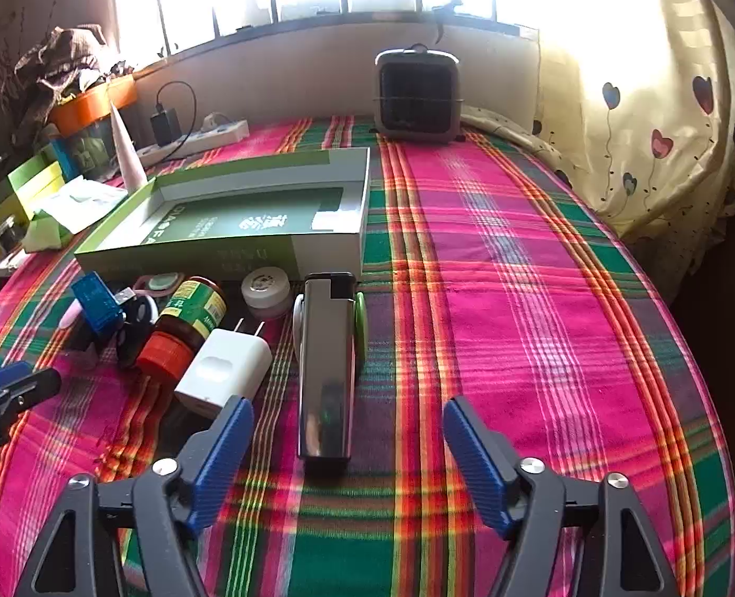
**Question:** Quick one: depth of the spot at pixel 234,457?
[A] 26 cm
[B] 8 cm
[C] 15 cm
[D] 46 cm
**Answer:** [B] 8 cm

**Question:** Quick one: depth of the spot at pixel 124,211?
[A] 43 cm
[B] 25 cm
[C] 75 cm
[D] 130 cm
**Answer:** [B] 25 cm

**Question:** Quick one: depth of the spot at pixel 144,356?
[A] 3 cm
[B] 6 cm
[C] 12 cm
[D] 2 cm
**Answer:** [C] 12 cm

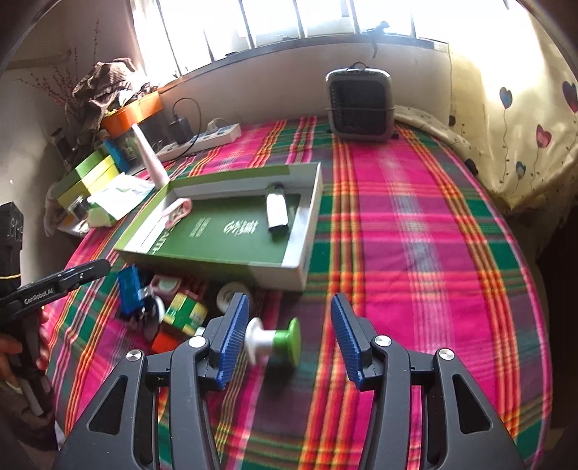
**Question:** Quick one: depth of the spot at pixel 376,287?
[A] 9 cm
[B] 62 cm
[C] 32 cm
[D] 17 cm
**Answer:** [D] 17 cm

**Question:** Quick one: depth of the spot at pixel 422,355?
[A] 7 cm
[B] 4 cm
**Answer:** [A] 7 cm

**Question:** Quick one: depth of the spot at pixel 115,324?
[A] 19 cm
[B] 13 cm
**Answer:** [A] 19 cm

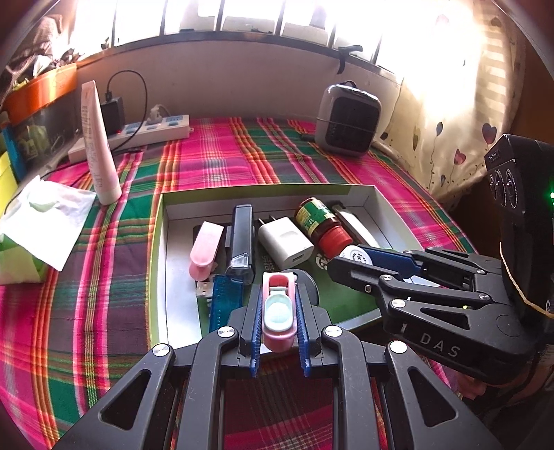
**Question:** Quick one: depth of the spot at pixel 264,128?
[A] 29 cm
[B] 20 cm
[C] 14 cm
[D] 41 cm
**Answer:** [D] 41 cm

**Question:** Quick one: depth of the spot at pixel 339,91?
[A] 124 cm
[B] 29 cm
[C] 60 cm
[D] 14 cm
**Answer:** [B] 29 cm

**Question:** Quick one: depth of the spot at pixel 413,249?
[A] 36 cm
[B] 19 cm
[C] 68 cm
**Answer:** [B] 19 cm

